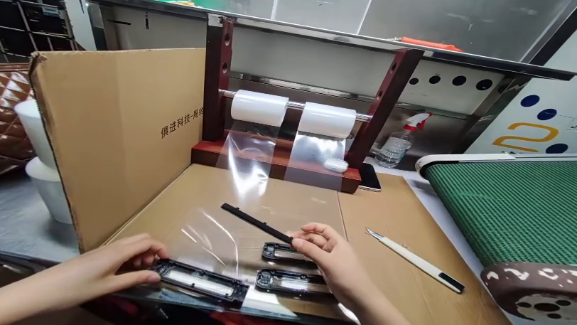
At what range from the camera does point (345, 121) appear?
458 mm

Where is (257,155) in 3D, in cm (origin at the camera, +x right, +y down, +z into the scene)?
(-6.9, -2.1, 48.6)

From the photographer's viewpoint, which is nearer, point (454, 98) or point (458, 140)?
point (454, 98)

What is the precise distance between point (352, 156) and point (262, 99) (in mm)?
277

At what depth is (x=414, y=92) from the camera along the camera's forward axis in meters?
0.613

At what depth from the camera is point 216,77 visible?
43.2 centimetres

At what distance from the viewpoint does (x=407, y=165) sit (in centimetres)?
72.8

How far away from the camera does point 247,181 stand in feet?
1.427

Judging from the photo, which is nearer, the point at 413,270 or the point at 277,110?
the point at 413,270

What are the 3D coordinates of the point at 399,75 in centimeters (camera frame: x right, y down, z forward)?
(20.5, -21.4, 38.6)

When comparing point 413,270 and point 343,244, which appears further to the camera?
point 413,270

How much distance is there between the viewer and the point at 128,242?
283 mm

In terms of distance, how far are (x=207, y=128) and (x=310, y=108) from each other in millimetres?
260

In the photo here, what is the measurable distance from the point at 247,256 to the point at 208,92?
414 millimetres

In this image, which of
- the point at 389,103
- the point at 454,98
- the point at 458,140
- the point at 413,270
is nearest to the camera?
the point at 413,270

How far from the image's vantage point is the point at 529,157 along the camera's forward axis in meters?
0.512

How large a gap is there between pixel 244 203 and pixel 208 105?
0.297 m

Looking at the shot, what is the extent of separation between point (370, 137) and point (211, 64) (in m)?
0.387

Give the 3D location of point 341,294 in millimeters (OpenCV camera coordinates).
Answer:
(57, 186, 264)

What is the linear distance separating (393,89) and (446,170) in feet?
1.002

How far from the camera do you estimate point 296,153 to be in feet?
1.530

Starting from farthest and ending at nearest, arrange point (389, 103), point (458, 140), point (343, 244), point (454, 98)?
point (458, 140), point (454, 98), point (389, 103), point (343, 244)

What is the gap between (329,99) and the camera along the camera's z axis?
0.696 m
